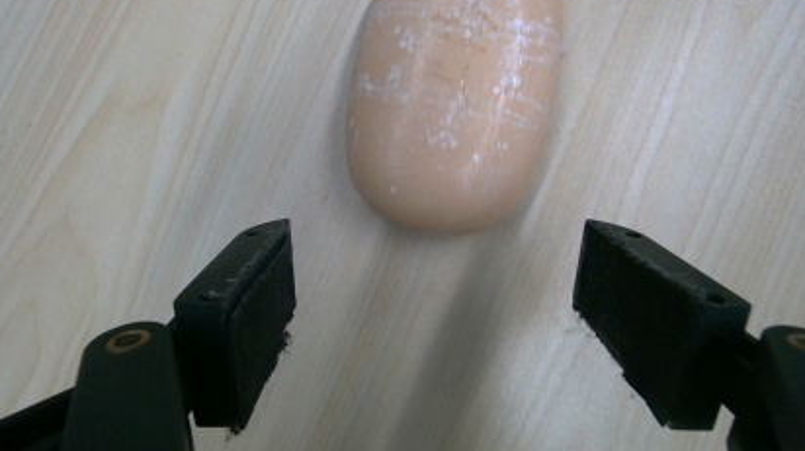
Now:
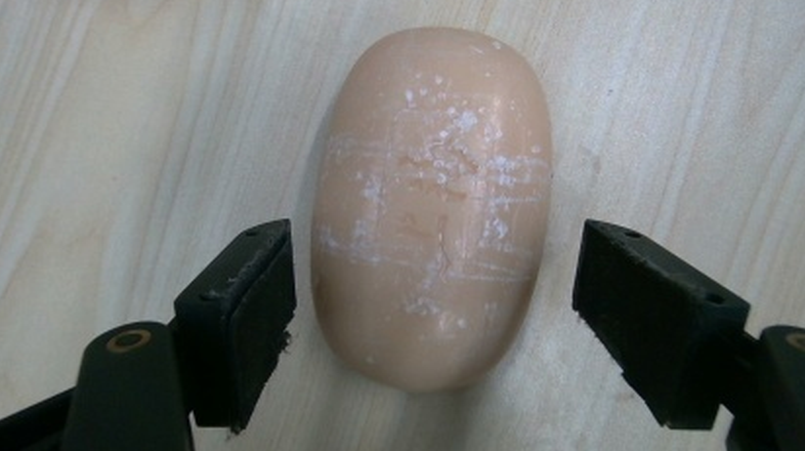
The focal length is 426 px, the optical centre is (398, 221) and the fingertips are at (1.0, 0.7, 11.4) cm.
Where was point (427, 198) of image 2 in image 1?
[454, 49]
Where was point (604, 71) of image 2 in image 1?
out of view
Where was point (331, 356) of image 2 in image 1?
[356, 207]
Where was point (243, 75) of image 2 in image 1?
out of view
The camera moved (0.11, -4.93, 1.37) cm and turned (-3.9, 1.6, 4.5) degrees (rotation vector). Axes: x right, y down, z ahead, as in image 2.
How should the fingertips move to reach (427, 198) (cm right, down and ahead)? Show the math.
Same point in image 1: (454, 49)
Lens distortion: small
With the camera's turn undone = (454, 49) rotated by (3.9, -1.6, -4.5) degrees = (428, 11)
Disparity in y = 11 − 198 = -187 px
Pixels from centre = 11 − 221 = -210 px
Depth = (focal length × move down − pixels from centre × move ahead) / disparity = (426 × (-4.93) − (-210) × 1.37) / (-187) = (-2100.18 − (-287.7)) / (-187) = -1812.48 / (-187) = 9.7 cm
Right of the camera = (x − centre x) × depth / focal length = (427 − 398) × 9.7 / 426 = 0.7 cm
Down from the camera = (y − centre y) × depth / focal length = (198 − 221) × 9.7 / 426 = -0.5 cm
From the fingertips = (right, down, depth) − fingertips = (0.7, -0.5, 9.7) − (1.0, 0.7, 11.4) = (-0.3, -1.2, -1.7) cm
Between the fingers? maybe
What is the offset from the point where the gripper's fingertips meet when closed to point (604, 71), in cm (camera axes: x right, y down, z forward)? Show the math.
Same point in image 1: out of view, so can't triangulate
Depth by eye ≈ 12.2 cm
Right of the camera = (x − centre x) × depth / focal length = (604 − 398) × 12.2 / 426 = 5.9 cm
Down from the camera = (y − centre y) × depth / focal length = (71 − 221) × 12.2 / 426 = -4.3 cm
From the fingertips = (right, down, depth) − fingertips = (5.9, -4.3, 12.2) − (1.0, 0.7, 11.4) = (4.9, -5.0, 0.8) cm
Between the fingers? no
